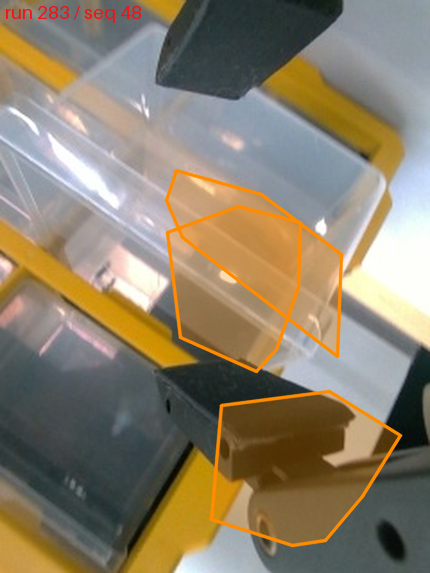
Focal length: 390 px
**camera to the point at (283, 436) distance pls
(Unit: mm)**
79 mm

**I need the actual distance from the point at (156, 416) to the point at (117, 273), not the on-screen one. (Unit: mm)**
74 mm

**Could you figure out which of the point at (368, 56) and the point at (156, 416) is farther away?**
The point at (368, 56)

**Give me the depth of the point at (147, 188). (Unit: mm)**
114 mm

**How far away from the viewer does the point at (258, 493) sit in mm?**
75 mm

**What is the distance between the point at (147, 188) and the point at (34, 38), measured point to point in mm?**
186 mm

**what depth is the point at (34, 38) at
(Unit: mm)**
223 mm

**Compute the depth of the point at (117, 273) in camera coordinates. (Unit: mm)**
202 mm

